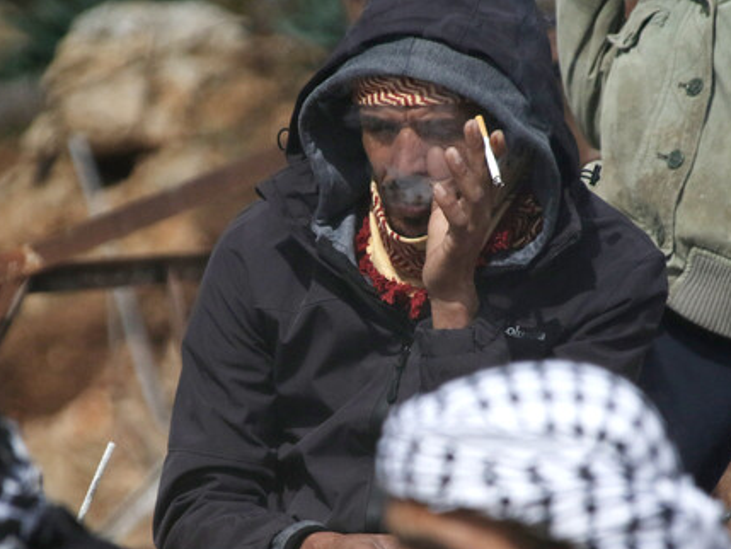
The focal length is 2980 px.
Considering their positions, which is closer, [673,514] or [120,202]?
[673,514]

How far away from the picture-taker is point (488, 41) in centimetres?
599

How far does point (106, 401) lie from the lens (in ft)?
72.0

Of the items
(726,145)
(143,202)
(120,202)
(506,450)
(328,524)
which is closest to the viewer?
(506,450)

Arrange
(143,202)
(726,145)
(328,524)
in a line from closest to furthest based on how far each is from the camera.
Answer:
(328,524), (726,145), (143,202)

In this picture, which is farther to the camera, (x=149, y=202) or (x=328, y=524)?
(x=149, y=202)

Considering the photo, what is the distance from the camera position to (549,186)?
5.93 metres

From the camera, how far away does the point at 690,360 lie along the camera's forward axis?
665 cm

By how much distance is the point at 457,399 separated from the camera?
3041 mm

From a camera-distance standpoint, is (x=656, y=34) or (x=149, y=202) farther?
(x=149, y=202)

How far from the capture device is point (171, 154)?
937 inches

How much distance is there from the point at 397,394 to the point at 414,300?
0.29 m

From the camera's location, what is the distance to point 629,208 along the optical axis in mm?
6892

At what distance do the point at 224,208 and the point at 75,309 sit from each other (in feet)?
9.91

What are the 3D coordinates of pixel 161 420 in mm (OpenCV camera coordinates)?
(-1415, 1008, 20585)

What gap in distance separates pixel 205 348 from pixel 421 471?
115 inches

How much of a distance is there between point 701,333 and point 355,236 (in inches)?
41.1

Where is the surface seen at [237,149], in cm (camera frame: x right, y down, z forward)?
(-100, -98, 2339)

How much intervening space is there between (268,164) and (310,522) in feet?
16.4

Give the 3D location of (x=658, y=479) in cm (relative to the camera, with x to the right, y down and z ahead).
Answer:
(30, 21, 300)

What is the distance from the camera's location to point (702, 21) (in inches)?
267

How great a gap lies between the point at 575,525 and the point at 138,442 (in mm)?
18385

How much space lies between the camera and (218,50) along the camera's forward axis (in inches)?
1018
